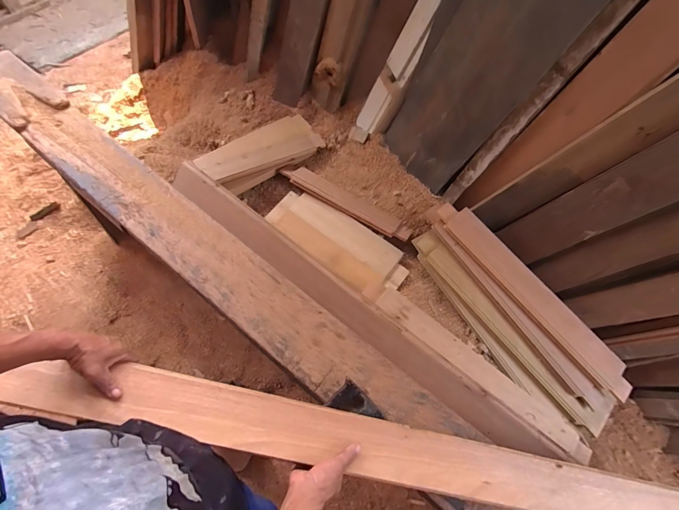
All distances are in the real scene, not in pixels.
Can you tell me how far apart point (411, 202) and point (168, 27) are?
151.0 centimetres

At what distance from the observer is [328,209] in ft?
3.740

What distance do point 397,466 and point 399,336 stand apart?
0.313 metres

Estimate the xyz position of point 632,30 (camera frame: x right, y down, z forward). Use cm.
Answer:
(58.9, -45.2, 65.9)

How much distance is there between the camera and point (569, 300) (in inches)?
39.30

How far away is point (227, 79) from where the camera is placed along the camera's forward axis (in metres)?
1.516

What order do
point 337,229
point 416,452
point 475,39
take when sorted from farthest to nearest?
point 337,229
point 475,39
point 416,452

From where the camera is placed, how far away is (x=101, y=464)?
301mm

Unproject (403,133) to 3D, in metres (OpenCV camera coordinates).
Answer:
(0.218, -0.410, 1.108)

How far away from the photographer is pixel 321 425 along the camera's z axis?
63.1 centimetres

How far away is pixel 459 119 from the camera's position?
95.2 centimetres

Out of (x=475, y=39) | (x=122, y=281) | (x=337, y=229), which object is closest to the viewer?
(x=475, y=39)

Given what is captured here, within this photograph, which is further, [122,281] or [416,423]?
[122,281]

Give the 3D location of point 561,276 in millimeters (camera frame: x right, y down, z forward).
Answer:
(661, 64, 974)

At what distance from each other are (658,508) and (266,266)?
41.70 inches

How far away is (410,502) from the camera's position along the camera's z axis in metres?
1.159

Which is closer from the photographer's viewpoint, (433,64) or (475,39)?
(475,39)

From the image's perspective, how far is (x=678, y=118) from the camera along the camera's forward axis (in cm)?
68.1

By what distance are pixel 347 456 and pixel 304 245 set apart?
2.123ft

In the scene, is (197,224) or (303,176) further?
(303,176)

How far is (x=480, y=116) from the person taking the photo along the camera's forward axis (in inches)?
36.00

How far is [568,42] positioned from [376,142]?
606 mm

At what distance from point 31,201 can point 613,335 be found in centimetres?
255.7
